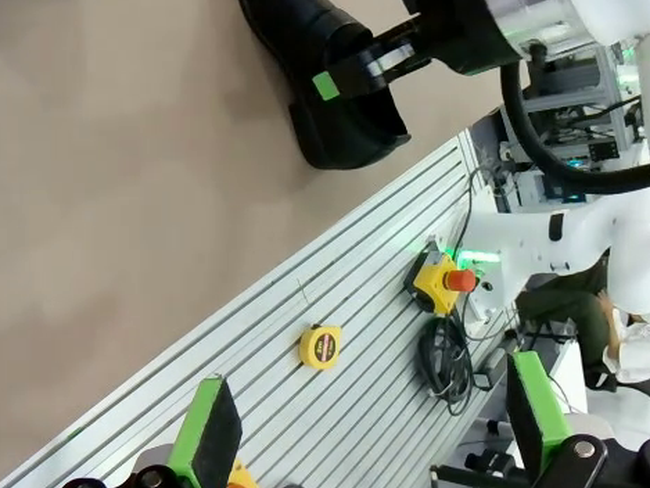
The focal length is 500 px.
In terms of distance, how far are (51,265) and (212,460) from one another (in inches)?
10.64

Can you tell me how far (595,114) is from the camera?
237.5cm

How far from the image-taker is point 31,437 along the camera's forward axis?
307mm

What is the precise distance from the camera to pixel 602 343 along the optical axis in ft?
8.016

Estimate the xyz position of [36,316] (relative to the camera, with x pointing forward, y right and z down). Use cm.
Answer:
(31.8, -20.7, 5.2)

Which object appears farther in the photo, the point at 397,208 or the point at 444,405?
the point at 444,405

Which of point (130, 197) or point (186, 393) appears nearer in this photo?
point (130, 197)

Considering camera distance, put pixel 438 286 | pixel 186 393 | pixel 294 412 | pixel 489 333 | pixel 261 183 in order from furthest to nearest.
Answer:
pixel 489 333 → pixel 438 286 → pixel 294 412 → pixel 186 393 → pixel 261 183

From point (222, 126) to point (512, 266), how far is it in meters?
0.632

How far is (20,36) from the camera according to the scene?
30.1 centimetres

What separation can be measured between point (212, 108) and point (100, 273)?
0.171m

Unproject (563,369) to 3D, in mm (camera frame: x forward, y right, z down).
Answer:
(1132, 589, 317)

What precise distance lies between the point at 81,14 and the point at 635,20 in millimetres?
380

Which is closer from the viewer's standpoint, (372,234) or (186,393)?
(186,393)

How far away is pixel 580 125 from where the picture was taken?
102.06 inches

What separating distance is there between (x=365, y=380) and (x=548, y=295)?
2.103 m

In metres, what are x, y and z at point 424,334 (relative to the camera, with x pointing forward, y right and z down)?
(0.856, 0.173, 0.159)

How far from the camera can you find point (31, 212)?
12.46 inches

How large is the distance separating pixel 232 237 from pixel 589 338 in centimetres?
258.3

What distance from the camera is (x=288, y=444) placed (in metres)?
0.661

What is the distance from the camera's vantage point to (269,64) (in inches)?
18.36

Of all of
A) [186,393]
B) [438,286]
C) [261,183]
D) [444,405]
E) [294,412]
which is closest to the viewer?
[261,183]

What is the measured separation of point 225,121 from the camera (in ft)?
1.417
